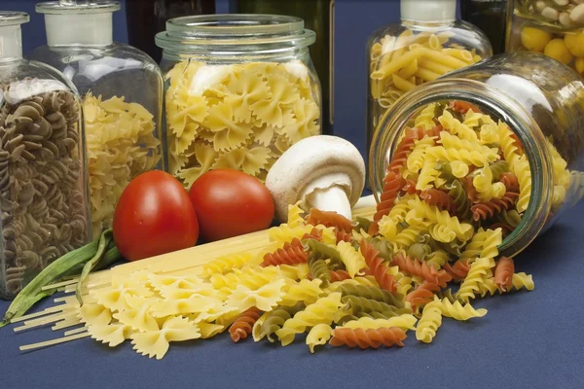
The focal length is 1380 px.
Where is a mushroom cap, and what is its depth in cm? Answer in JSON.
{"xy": [315, 170], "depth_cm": 82.7}
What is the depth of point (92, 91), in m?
0.813
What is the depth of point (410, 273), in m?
0.741
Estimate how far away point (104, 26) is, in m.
0.820
